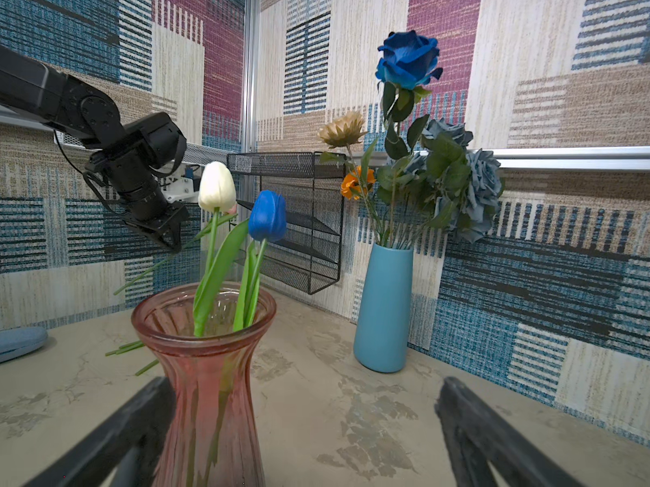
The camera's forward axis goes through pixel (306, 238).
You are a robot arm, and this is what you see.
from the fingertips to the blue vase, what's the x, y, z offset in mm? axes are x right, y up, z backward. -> [140, -66, -390]
